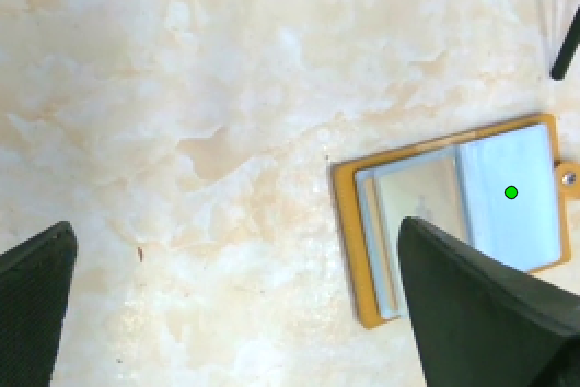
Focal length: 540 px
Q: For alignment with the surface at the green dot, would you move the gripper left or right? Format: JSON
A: {"estimate": "right"}
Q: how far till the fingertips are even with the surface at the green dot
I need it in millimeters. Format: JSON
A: {"estimate_mm": 125}
